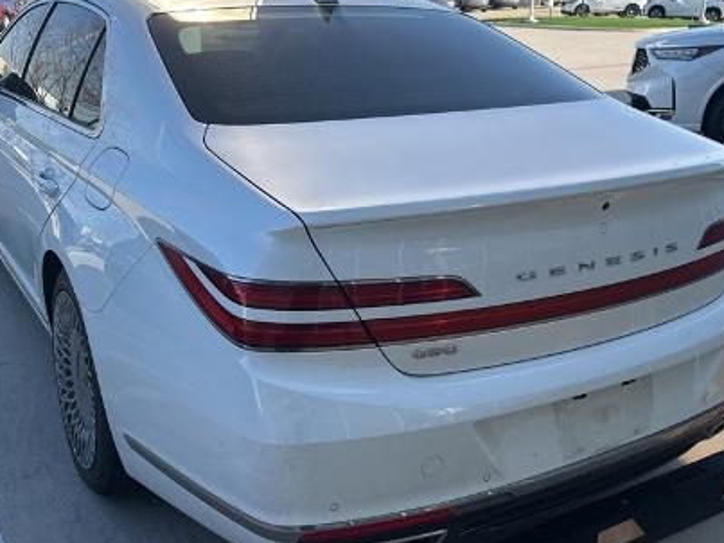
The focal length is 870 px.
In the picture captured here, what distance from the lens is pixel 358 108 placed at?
8.44ft

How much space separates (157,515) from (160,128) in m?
1.26

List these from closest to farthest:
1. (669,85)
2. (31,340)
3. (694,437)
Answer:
1. (694,437)
2. (31,340)
3. (669,85)

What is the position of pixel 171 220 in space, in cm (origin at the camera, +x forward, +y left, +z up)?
(210, 47, 13)

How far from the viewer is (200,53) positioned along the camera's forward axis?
2702mm

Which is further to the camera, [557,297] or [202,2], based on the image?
[202,2]

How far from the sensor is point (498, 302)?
1951 mm

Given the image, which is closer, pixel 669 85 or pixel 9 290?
pixel 9 290

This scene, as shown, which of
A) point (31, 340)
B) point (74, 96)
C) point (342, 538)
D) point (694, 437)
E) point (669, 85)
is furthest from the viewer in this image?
point (669, 85)

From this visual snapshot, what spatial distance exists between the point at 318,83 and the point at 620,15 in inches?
2304

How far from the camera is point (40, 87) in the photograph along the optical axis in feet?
11.3

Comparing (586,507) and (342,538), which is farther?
(586,507)

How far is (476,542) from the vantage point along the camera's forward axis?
8.68ft

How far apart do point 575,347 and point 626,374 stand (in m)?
0.15

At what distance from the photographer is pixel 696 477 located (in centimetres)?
272

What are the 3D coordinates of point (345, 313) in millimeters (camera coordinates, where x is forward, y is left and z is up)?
(1842, 35, -89)

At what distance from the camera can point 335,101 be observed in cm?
260

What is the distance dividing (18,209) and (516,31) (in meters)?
31.9

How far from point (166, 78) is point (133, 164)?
0.31 meters

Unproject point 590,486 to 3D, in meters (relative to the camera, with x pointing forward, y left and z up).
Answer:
(2.20, -0.57, -0.53)

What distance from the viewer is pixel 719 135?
8.00 meters

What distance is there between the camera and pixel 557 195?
201 centimetres

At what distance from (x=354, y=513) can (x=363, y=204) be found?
67 centimetres
